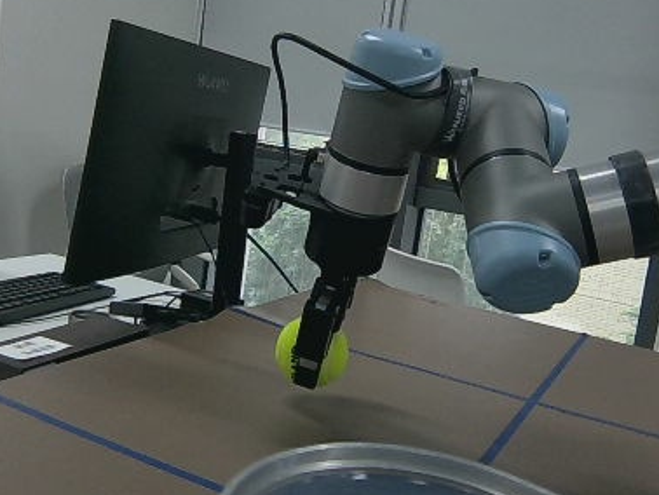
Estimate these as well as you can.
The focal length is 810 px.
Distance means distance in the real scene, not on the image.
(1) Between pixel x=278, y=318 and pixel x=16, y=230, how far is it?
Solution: 1.502 m
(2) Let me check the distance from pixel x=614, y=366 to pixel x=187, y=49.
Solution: 0.708 m
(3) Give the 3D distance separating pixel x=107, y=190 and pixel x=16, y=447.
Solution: 0.430 m
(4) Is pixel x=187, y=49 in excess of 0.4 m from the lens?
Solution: Yes
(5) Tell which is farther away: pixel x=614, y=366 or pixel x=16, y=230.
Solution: Pixel x=16, y=230
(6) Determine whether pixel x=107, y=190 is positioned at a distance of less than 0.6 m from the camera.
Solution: No
